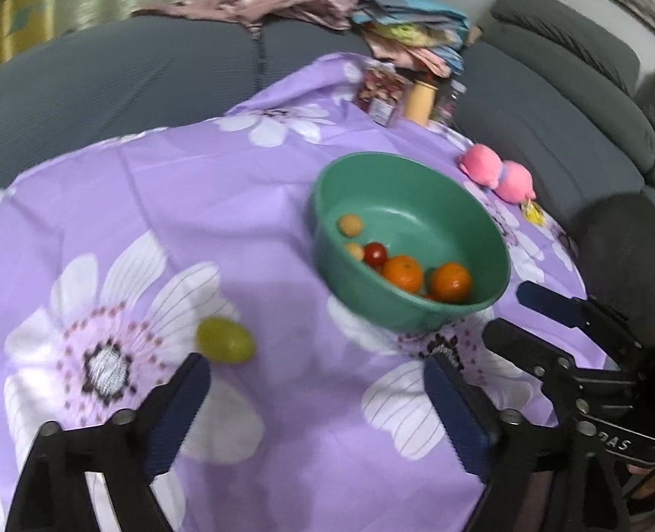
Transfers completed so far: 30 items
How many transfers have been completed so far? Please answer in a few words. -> 30 items
Find the distance between the surface at 282,70 and the camera. Report lengths in centimetres. -> Close to 49.6 cm.
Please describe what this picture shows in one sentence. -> Black gripper jaws are positioned over a purple floral cloth bearing a green bowl with several small round items and a separate yellow-green oval item, with dark grey seating in the background.
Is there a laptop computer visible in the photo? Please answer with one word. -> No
Is the surface at 300,173 nearer to the camera than the green grape near 225,339, or the other way round? -> I'd say the green grape near 225,339.
